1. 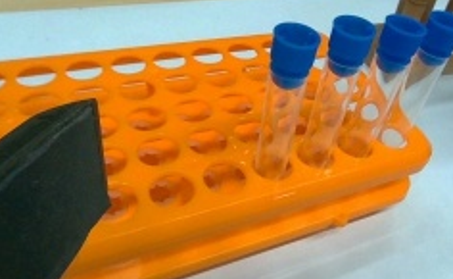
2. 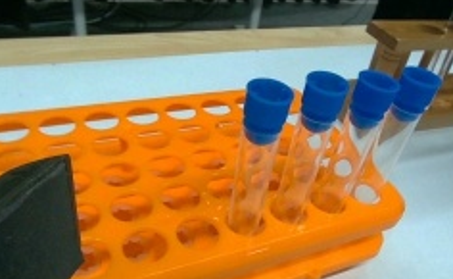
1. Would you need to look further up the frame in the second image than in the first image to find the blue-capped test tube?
No
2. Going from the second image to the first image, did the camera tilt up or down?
Down
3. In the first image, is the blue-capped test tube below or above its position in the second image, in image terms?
Above
